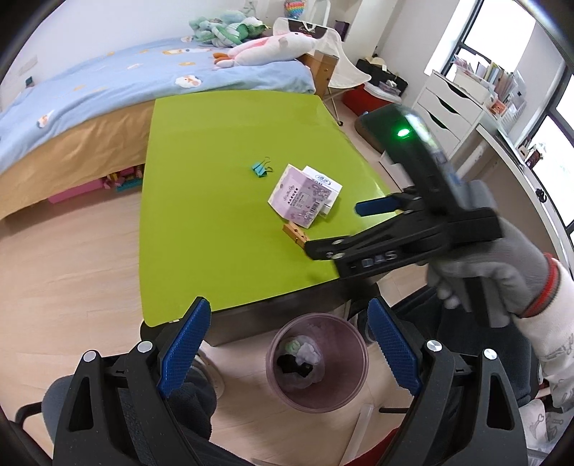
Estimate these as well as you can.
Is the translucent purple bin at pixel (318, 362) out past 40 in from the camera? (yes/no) no
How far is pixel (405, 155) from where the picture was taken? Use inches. about 4 in
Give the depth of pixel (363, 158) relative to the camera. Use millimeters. about 471 mm
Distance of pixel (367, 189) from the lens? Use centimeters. about 40 cm
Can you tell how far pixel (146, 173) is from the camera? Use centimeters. about 31 cm
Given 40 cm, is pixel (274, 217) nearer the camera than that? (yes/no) yes
